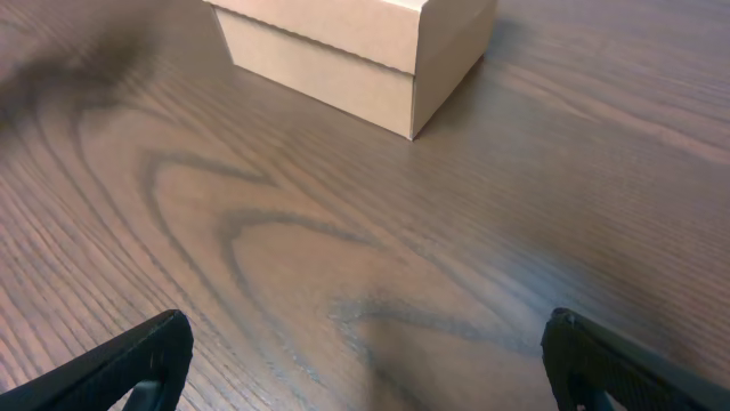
> How far forward, along the gripper's axis, is the box seen at (355, 46) from the tips of the jaws? Reply in plain English.
181 millimetres in the pointing direction.
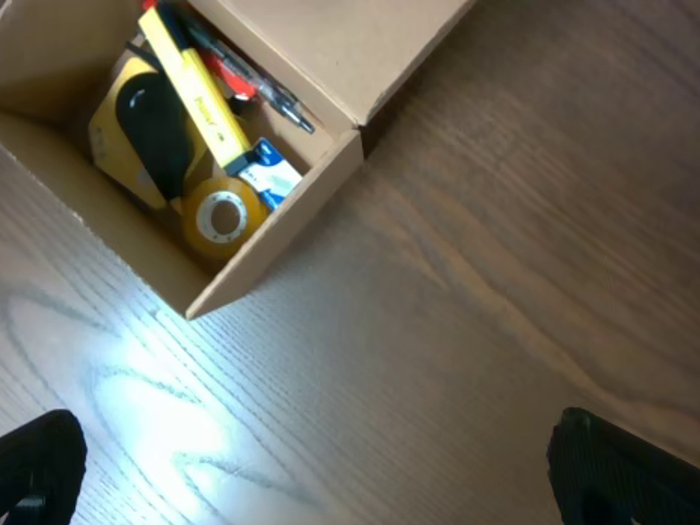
> How far forward, along the gripper's axis, is the container seen at (285, 213) from the tips of the jaws? Reply in plain English.
163 millimetres in the pointing direction.
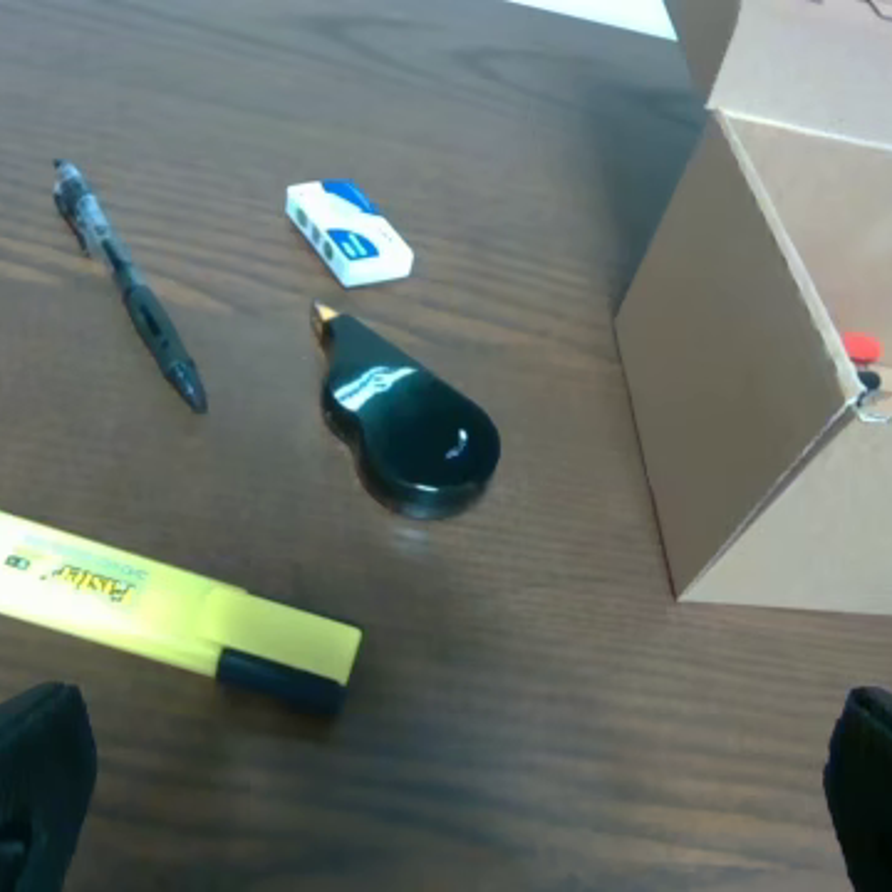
> How far forward, along the gripper's axis, is the highlighter seen at (127, 600) from the tips of the jaws? Reply in plain English.
98 millimetres in the pointing direction.
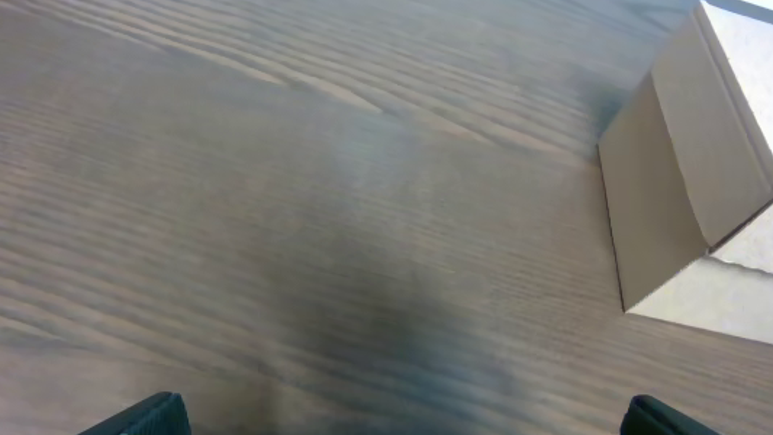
> How far forward, along the gripper's axis, is the box seen at (686, 183) from the tips of the jaws? Reply in plain English.
135 millimetres in the pointing direction.
